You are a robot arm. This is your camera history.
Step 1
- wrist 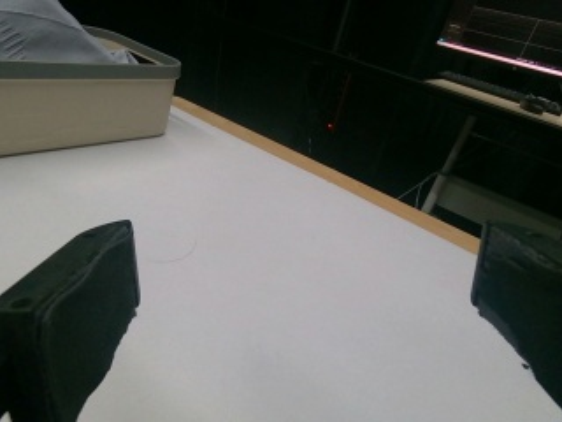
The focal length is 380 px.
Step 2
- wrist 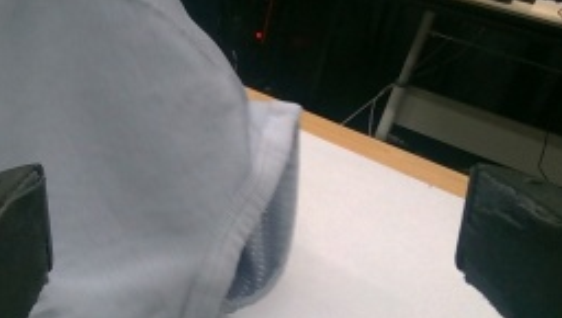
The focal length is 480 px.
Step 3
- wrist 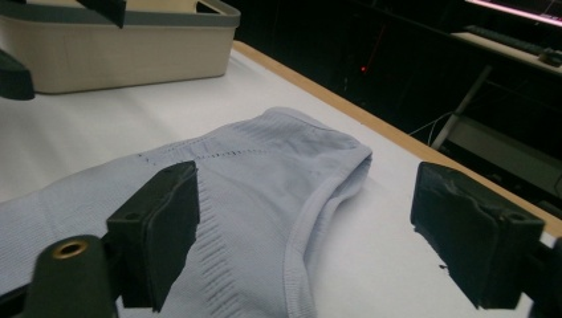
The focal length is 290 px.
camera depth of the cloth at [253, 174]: 21cm
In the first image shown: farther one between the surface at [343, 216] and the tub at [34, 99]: the surface at [343, 216]
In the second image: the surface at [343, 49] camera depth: 173cm
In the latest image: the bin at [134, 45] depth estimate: 32cm
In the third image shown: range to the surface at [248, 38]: 150cm
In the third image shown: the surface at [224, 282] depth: 15cm
